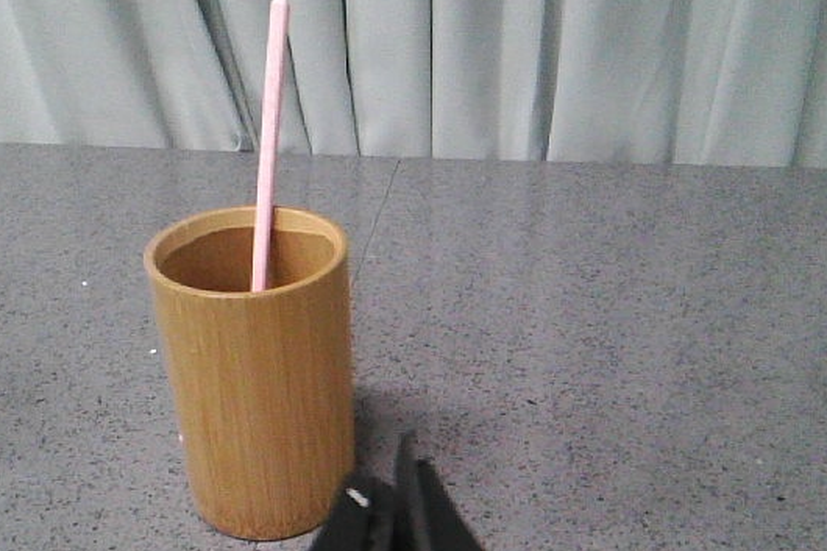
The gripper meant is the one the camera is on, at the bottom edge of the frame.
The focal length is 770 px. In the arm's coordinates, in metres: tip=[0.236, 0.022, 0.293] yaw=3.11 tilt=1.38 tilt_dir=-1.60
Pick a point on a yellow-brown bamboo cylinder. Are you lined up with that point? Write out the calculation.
Yellow-brown bamboo cylinder: at (252, 373)
Going straight down, the gripper lands: below the picture
Gap right in the picture ≈ -0.056 m
Gap up in the picture ≈ 0.158 m
Picture right, in the arm's axes = (cos(yaw), sin(yaw)) = (cos(3.11), sin(3.11)) = (-1.000, 0.032)
Picture up, in the arm's axes = (-sin(yaw), cos(yaw)) = (-0.032, -1.000)
Move = gap right × picture right + gap up × picture up = -0.056 × (-1.000, 0.032) + 0.158 × (-0.032, -1.000) = (0.051, -0.160) m
New position = tip + move = (0.236, 0.022) + (0.051, -0.160) = (0.287, -0.138) m
Length of the move = √(0.051² + (-0.160)²) = 0.168 m
Lined up (within 0.02 m)? 0.168 ≥ 0.02, so no
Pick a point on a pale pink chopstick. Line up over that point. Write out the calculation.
Pale pink chopstick: at (269, 139)
Going straight down, the gripper lands: below the picture
Gap right in the picture ≈ -0.048 m
Gap up in the picture ≈ 0.233 m
Picture right, in the arm's axes = (cos(yaw), sin(yaw)) = (cos(3.11), sin(3.11)) = (-1.000, 0.032)
Picture up, in the arm's axes = (-sin(yaw), cos(yaw)) = (-0.032, -1.000)
Move = gap right × picture right + gap up × picture up = -0.048 × (-1.000, 0.032) + 0.233 × (-0.032, -1.000) = (0.041, -0.235) m
New position = tip + move = (0.236, 0.022) + (0.041, -0.235) = (0.277, -0.213) m
Length of the move = √(0.041² + (-0.235)²) = 0.239 m
Already lined up (within 0.02 m)? 0.239 ≥ 0.02, so no
